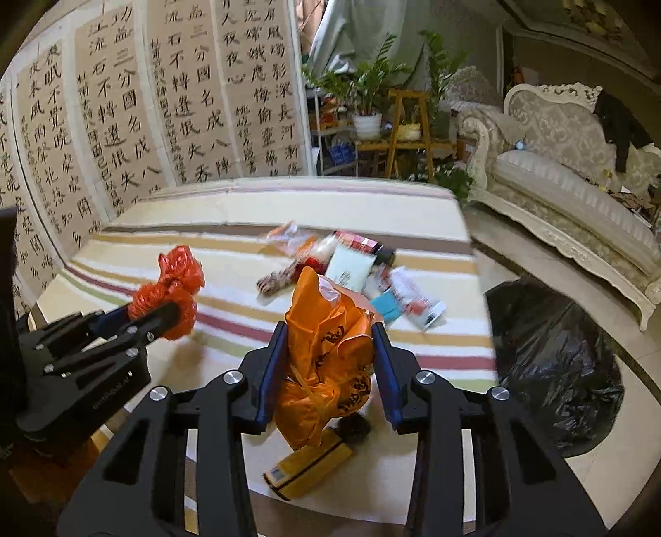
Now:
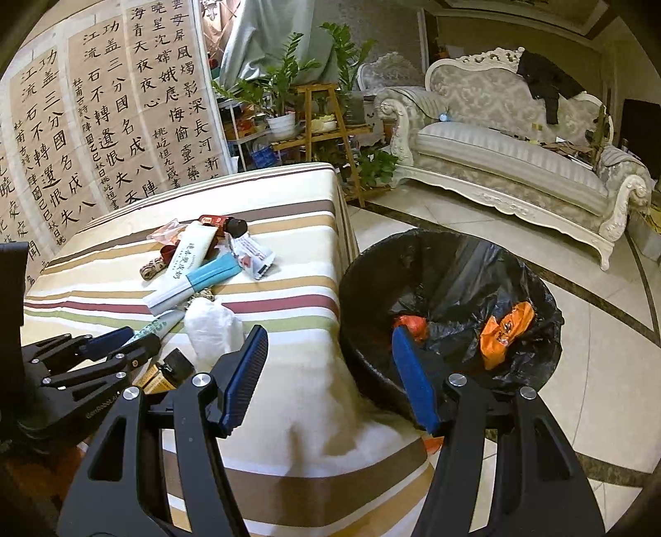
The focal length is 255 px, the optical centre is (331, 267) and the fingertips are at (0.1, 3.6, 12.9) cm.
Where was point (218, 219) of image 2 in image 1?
[363, 242]
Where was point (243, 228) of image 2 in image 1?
[392, 259]
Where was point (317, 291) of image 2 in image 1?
[488, 353]
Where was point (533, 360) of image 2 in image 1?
[596, 418]
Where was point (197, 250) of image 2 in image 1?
[354, 282]
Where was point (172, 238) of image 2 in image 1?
[299, 249]
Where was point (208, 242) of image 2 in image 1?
[366, 273]
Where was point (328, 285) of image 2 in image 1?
[493, 346]
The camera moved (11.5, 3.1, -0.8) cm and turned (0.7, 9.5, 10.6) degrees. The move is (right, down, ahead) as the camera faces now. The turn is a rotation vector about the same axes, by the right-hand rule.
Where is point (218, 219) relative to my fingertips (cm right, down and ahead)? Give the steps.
In image 1: (363, 242)
Lens distortion: too large to triangulate
Estimated depth ≈ 26.8 cm
Right of the camera ≈ -12.9 cm
Down from the camera ≈ -5.5 cm
Offset = (right, down, depth) - fingertips = (-12.9, -5.5, 26.8) - (0.1, 3.6, 12.9) = (-13.0, -9.1, 13.9) cm
Between the fingers? no
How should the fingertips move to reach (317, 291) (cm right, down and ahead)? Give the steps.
In image 1: (488, 353)
Lens distortion: too large to triangulate
Estimated depth ≈ 19.3 cm
Right of the camera = (x - centre x) × depth / focal length = (317 - 331) × 19.3 / 255 = -1.1 cm
Down from the camera = (y - centre y) × depth / focal length = (291 - 267) × 19.3 / 255 = 1.8 cm
Offset = (right, down, depth) - fingertips = (-1.1, 1.8, 19.3) - (0.1, 3.6, 12.9) = (-1.2, -1.8, 6.4) cm
Between the fingers? no
